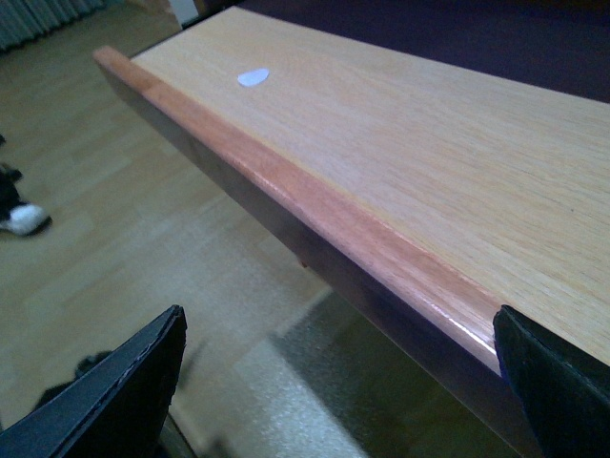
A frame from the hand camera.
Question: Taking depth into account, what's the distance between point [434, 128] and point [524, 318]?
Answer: 144 millimetres

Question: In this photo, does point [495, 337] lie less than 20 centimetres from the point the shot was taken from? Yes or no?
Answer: Yes

